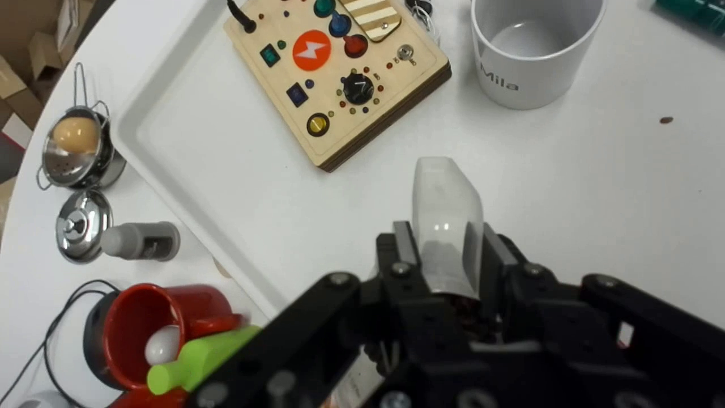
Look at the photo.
How much distance separates the camera from the handle @ column 447, row 203?
6.9 in
